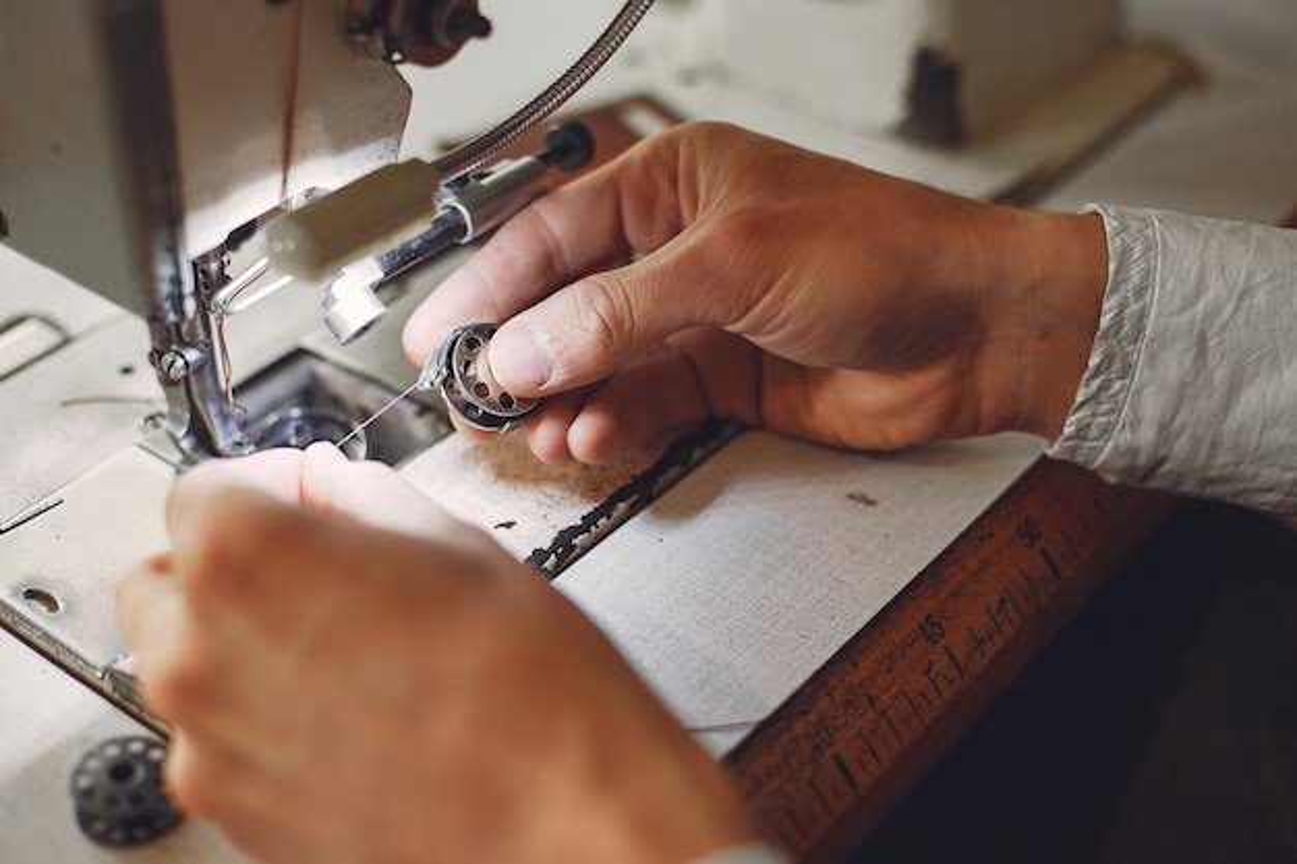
Does the metal bobbin holder seen at (123, 792) fit in 1cm of space side to side?
A. Yes
B. No
B
Report the depth value at the metal bobbin holder seen at (123, 792).
A. 11cm
B. 41cm
C. 79cm
D. 22cm
B
